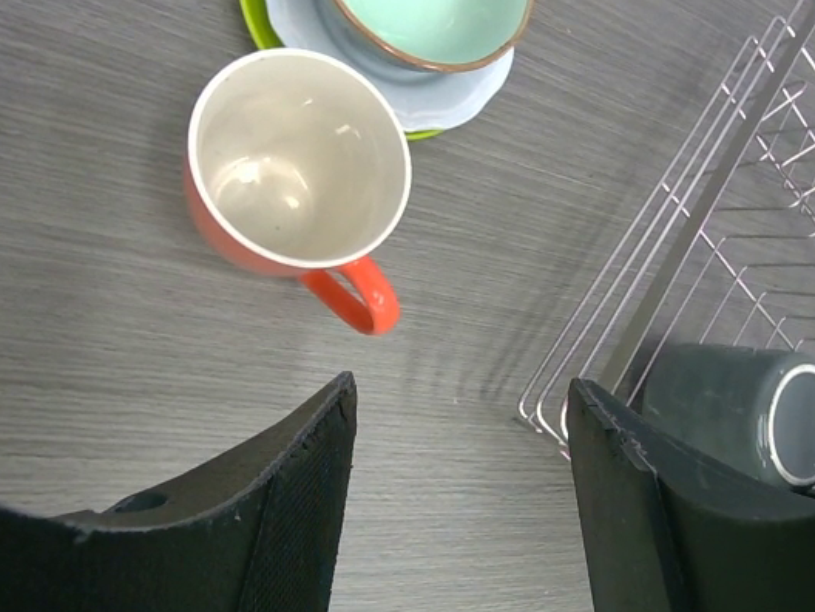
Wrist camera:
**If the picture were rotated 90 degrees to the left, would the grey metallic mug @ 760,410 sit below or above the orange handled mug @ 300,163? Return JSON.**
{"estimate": "above"}

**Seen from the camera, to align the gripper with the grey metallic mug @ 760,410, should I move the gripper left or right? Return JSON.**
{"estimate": "right"}

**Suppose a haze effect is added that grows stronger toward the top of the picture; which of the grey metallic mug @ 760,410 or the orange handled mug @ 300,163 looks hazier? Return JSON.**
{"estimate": "the orange handled mug"}

